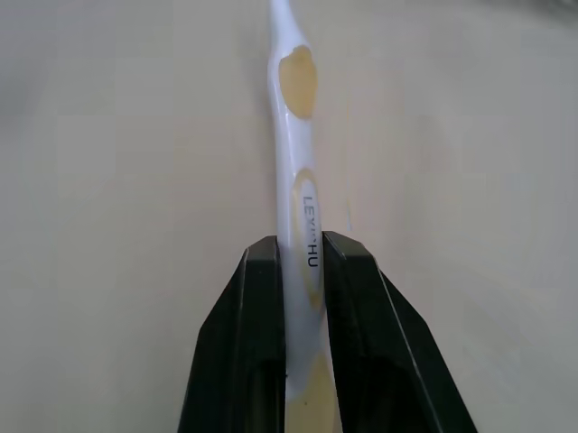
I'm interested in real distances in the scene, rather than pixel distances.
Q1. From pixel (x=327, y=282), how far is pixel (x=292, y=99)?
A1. 6 centimeters

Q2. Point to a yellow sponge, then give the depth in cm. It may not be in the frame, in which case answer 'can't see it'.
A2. can't see it

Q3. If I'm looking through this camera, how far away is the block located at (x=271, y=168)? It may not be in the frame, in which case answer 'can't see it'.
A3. can't see it

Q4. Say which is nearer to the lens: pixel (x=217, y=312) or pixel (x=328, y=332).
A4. Pixel (x=217, y=312)

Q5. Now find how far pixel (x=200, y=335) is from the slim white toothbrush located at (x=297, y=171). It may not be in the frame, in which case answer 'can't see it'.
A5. 5 centimeters

